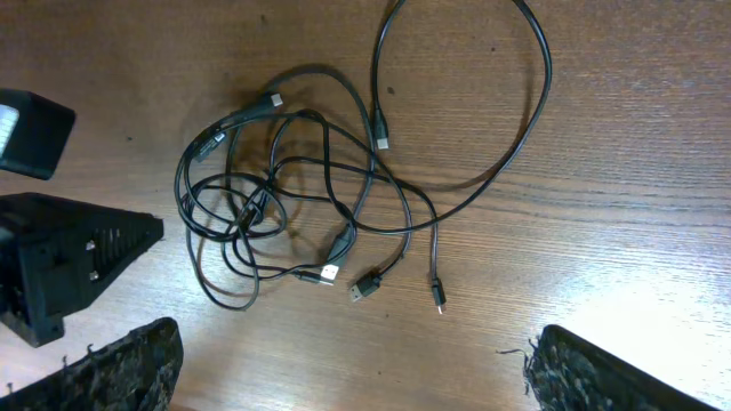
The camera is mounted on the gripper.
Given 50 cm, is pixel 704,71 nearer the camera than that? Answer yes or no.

Yes

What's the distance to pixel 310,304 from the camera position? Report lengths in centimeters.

34.4 cm

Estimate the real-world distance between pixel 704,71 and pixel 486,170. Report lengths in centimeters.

12.9 cm

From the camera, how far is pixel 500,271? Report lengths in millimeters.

280 mm

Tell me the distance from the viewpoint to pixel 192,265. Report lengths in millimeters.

370 mm

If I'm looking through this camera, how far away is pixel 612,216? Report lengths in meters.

0.245 m

